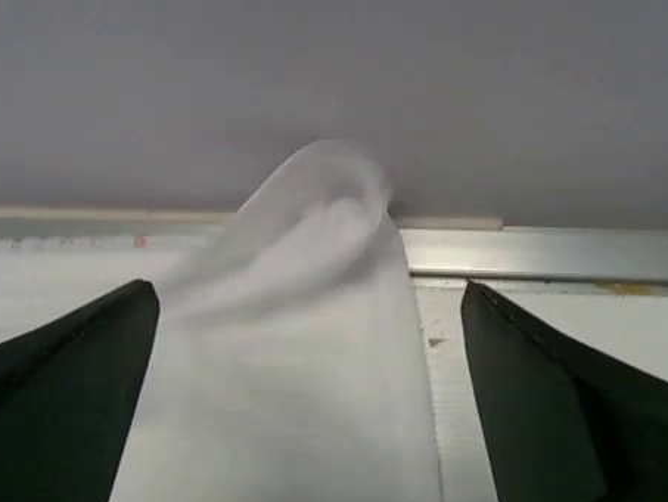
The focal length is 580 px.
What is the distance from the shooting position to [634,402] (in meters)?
0.08

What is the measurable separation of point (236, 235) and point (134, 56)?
0.353 ft

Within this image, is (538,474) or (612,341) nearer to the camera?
(538,474)

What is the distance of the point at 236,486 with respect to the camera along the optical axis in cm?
21.8

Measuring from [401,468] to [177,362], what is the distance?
0.325ft

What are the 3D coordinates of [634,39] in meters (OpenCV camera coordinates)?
(0.075, -0.053, 0.142)

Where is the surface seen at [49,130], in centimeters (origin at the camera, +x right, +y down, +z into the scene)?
(-10.5, -4.4, 20.9)

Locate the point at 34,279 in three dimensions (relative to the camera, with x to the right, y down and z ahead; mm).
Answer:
(-138, 13, 264)

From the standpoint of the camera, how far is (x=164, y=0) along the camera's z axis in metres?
0.14

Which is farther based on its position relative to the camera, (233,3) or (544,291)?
(544,291)

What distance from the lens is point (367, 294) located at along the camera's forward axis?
24.0 centimetres

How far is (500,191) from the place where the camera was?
0.22 metres

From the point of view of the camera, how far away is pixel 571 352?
3.90 inches

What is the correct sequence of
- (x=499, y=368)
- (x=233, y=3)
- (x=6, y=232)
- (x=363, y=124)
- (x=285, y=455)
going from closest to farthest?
1. (x=499, y=368)
2. (x=233, y=3)
3. (x=363, y=124)
4. (x=285, y=455)
5. (x=6, y=232)

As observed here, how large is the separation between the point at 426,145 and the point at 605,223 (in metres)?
0.10

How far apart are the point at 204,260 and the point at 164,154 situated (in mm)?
57

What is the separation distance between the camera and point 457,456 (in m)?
0.21

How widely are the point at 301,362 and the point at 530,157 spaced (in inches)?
4.60

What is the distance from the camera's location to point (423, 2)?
13.7 cm

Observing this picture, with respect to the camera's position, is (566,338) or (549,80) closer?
(566,338)

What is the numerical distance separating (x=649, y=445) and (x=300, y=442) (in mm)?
171

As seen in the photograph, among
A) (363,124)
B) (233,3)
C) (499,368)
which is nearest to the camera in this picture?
(499,368)

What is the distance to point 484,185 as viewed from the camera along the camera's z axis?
219 mm
